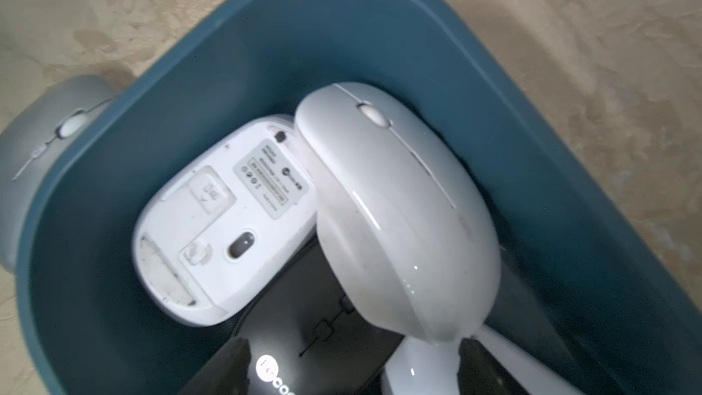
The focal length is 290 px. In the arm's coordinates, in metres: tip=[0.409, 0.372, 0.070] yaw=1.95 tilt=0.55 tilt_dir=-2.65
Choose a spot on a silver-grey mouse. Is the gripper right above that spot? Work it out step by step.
Silver-grey mouse: at (42, 132)
Where the gripper would land: (360, 326)
Error right in the image ≈ -0.162 m
Error up in the image ≈ 0.083 m
Image right, in the arm's axes = (cos(yaw), sin(yaw)) = (cos(1.95), sin(1.95)) = (-0.370, 0.929)
Image up, in the arm's axes = (-sin(yaw), cos(yaw)) = (-0.929, -0.370)
Move = error right × image right + error up × image up = -0.162 × (-0.370, 0.929) + 0.083 × (-0.929, -0.370) = (-0.017, -0.181) m
New position = tip + move = (0.409, 0.372) + (-0.017, -0.181) = (0.392, 0.191) m
Length of the move = √((-0.017)² + (-0.181)²) = 0.182 m
Lined up (within 0.02 m)? 0.182 ≥ 0.02, so no
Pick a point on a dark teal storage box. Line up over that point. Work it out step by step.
Dark teal storage box: at (331, 21)
Where the gripper would land: (360, 326)
Error right in the image ≈ -0.010 m
Error up in the image ≈ 0.110 m
Image right, in the arm's axes = (cos(yaw), sin(yaw)) = (cos(1.95), sin(1.95)) = (-0.370, 0.929)
Image up, in the arm's axes = (-sin(yaw), cos(yaw)) = (-0.929, -0.370)
Move = error right × image right + error up × image up = -0.010 × (-0.370, 0.929) + 0.110 × (-0.929, -0.370) = (-0.098, -0.050) m
New position = tip + move = (0.409, 0.372) + (-0.098, -0.050) = (0.311, 0.322) m
Length of the move = √((-0.098)² + (-0.050)²) = 0.110 m
Lined up before moving (within 0.02 m)? 0.110 ≥ 0.02, so no
